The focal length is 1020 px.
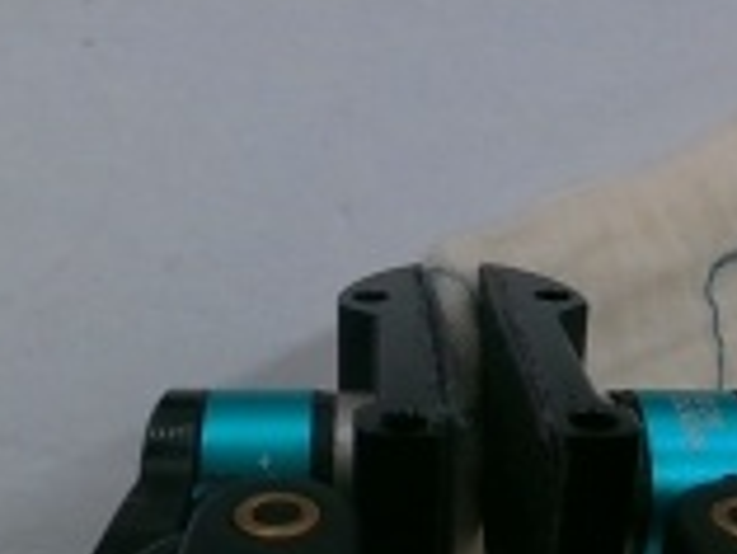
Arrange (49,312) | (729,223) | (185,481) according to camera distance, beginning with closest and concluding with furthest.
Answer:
(185,481), (49,312), (729,223)

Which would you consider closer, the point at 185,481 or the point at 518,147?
the point at 185,481

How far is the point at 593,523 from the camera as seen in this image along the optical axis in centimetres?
7.8

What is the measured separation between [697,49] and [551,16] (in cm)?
2.5

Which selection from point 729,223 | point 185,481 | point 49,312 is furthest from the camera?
point 729,223

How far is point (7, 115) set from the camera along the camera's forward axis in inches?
5.96

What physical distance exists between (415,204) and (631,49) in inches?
2.05

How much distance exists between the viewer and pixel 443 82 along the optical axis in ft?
0.539

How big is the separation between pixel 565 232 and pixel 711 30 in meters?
0.055

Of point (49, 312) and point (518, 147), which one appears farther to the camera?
point (518, 147)

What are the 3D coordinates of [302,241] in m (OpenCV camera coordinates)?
(-0.009, -0.005, 0.145)

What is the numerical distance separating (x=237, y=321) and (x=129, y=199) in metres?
0.026

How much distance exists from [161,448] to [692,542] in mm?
41

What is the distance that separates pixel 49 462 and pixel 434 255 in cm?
5.9

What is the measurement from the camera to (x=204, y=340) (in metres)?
0.134

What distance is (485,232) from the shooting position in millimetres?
148

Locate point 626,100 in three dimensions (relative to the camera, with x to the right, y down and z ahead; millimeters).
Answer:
(42, -28, 167)

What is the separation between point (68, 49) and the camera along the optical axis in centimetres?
16.0

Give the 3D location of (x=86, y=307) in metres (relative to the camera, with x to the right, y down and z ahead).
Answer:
(-0.037, 0.004, 0.135)

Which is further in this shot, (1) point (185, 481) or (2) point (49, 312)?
(2) point (49, 312)

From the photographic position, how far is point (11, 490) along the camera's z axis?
0.120 m

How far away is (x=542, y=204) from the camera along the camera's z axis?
15.3 centimetres

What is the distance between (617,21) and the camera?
0.581ft
